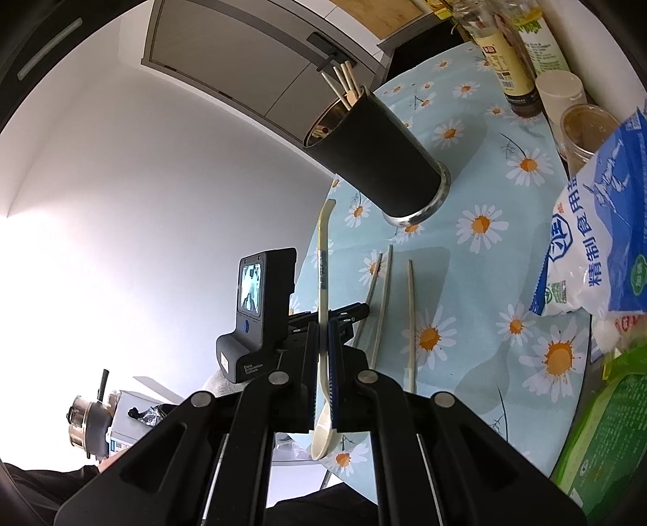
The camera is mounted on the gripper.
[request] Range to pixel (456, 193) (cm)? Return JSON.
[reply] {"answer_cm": 26.9}
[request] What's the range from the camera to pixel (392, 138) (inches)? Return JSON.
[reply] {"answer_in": 9.2}
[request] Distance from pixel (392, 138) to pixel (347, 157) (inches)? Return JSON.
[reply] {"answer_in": 2.1}
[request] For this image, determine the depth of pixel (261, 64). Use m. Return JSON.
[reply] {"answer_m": 1.030}
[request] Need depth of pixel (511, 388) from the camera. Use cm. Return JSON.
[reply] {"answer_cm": 14.0}
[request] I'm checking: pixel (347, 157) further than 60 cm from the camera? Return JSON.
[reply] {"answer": false}
